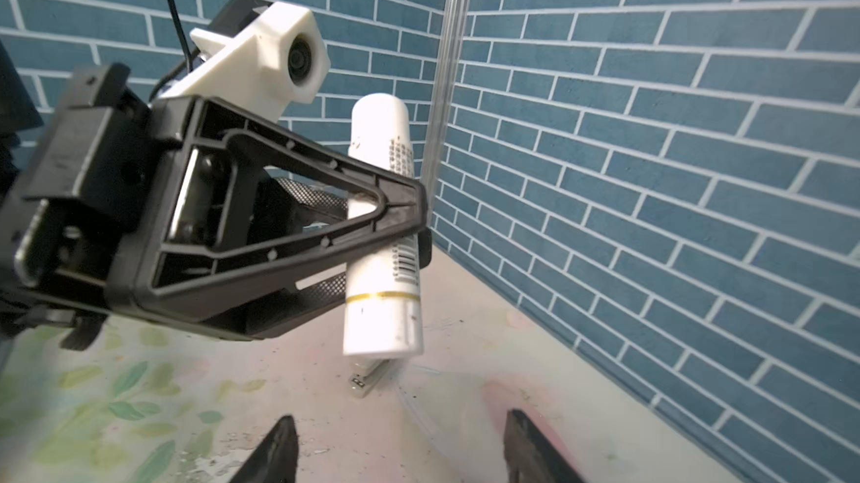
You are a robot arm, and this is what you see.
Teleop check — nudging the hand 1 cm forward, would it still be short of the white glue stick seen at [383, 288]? yes
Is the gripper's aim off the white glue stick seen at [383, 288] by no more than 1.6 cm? no
